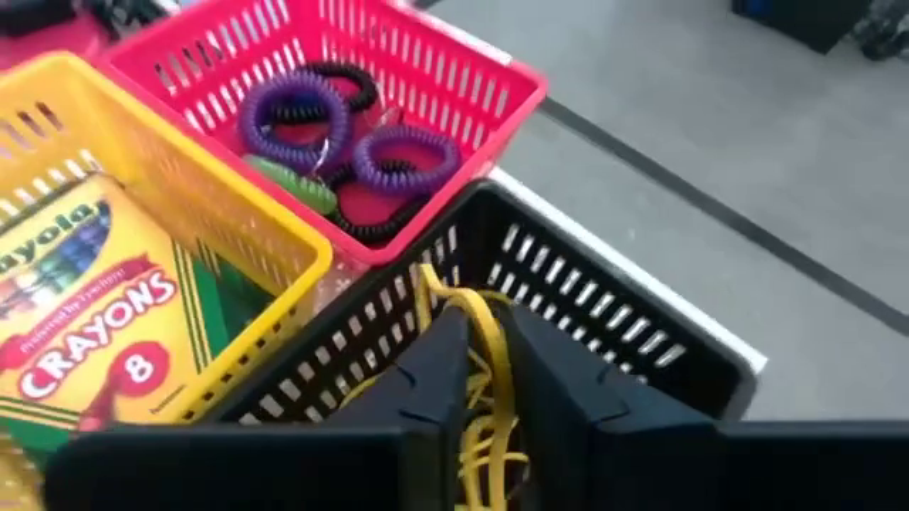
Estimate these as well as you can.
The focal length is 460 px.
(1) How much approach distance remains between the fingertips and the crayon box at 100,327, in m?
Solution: For the fingertips to be even with the crayon box at 100,327, the arm must advance 0.037 meters.
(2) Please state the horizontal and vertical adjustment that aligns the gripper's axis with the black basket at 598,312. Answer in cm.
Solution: To center the black basket at 598,312 on the tool axis, the gripper moves 4.3 centimeters right and 2.5 centimeters down.
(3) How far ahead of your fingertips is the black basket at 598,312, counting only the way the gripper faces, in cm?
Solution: The approach-axis offset between the TCP and the black basket at 598,312 is 5.7 centimeters.
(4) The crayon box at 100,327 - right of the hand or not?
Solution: no
